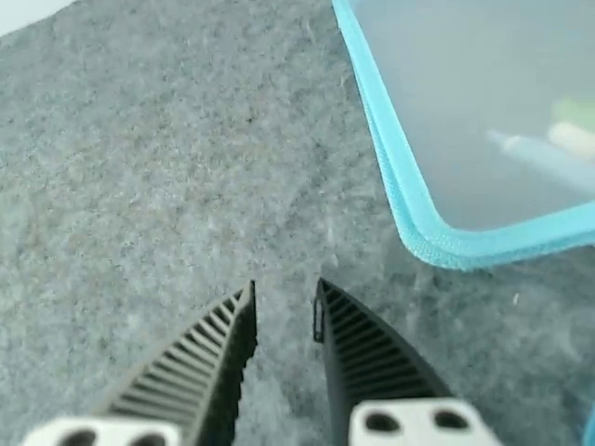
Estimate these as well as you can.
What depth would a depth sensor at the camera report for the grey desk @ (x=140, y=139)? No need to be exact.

29cm

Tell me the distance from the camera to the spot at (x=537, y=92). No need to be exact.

20cm

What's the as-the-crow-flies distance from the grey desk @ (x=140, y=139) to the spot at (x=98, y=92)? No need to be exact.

8cm

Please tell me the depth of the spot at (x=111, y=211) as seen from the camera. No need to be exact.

26cm

